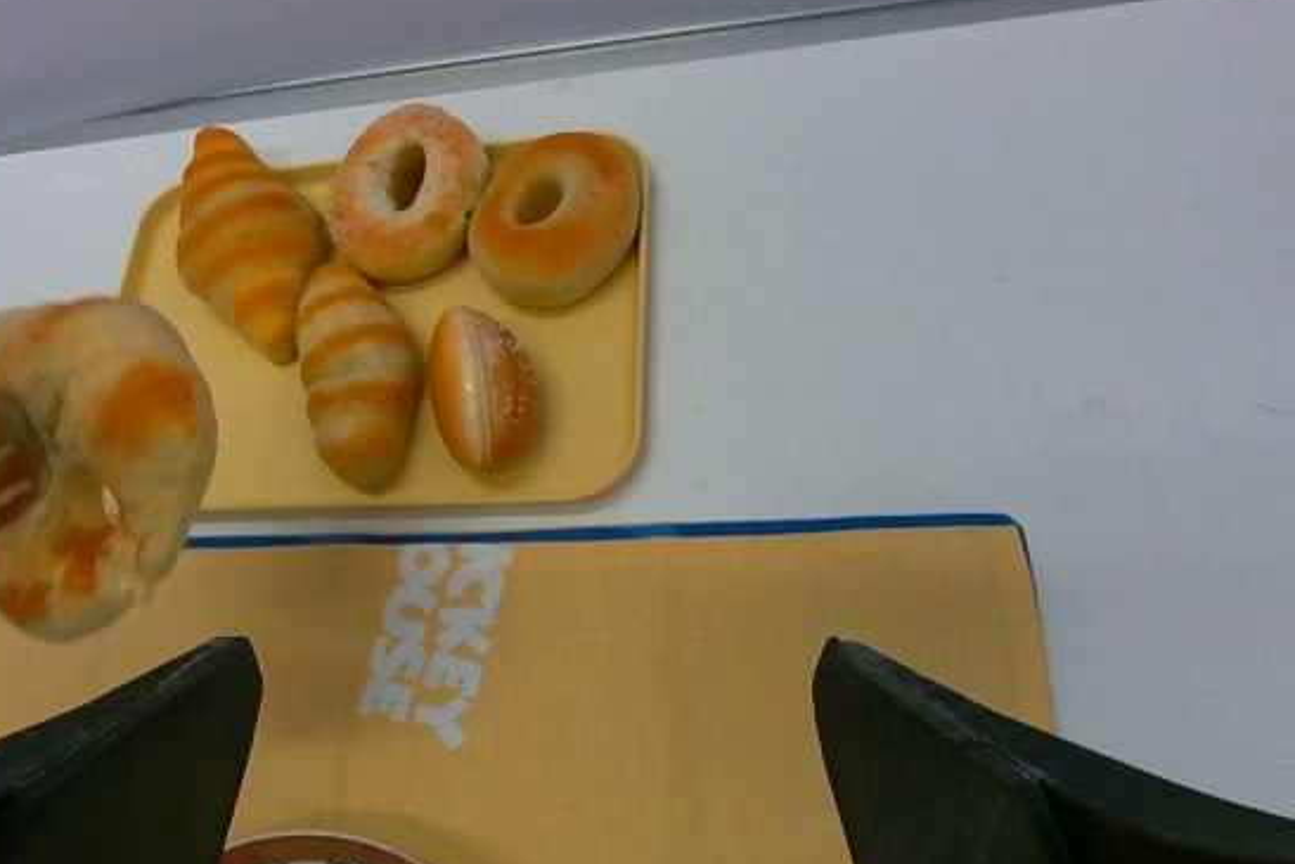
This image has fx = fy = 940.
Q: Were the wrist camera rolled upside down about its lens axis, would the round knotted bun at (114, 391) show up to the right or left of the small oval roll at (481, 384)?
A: right
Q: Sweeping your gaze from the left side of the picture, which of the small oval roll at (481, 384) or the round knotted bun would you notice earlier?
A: the round knotted bun
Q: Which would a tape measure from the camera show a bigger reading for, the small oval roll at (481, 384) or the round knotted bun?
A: the small oval roll
